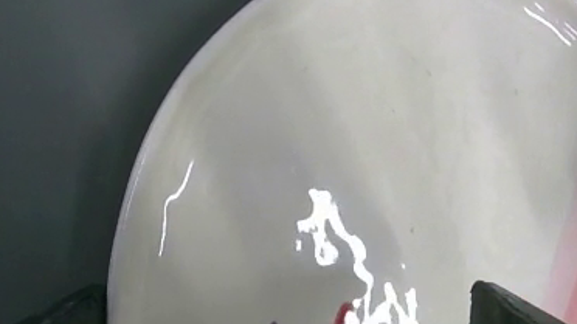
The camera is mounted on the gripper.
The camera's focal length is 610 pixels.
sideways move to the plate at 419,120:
3.7 cm right
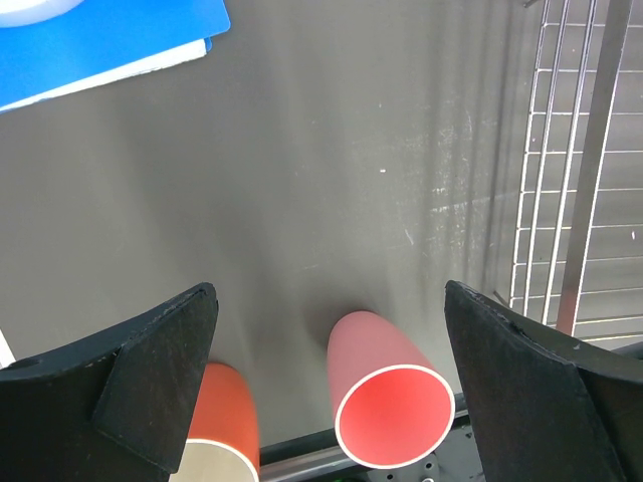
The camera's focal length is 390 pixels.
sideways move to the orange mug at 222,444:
6.4 cm left
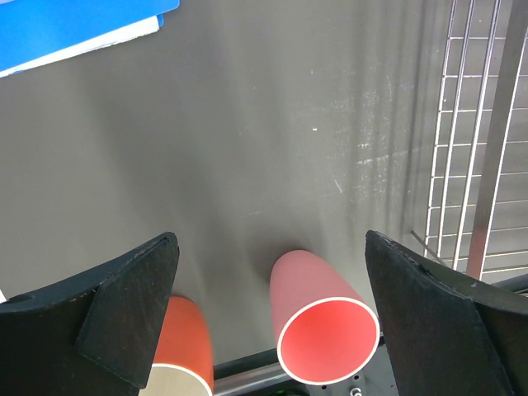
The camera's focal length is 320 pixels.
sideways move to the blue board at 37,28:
17.4 cm left
